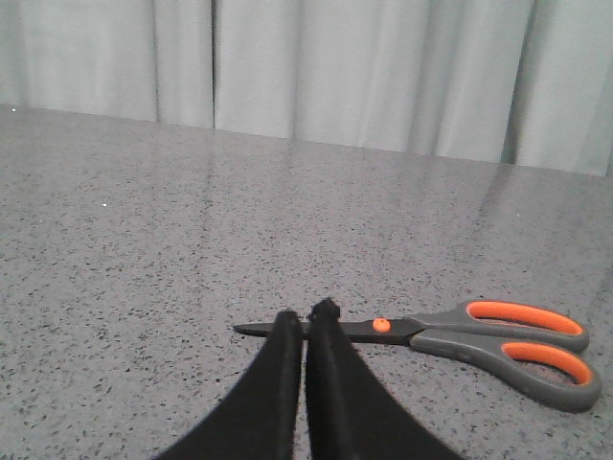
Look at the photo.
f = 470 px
[request] What's the range from the camera to the scissors at (460, 336)? Report lengths in inches. Reply in plain English.
[reply] Maybe 10.3 inches.
[request] What's the range from the camera to the spot at pixel (239, 85)? Report lengths in inches. Reply in plain English.
[reply] Maybe 23.7 inches.
[request] What's the range from the camera to the spot at pixel (122, 400)? Report lengths in inches. Reply in plain English.
[reply] Maybe 8.1 inches.
[request] What's the range from the camera to the spot at pixel (28, 61)? Report lengths in inches. Reply in plain English.
[reply] Maybe 23.4 inches.
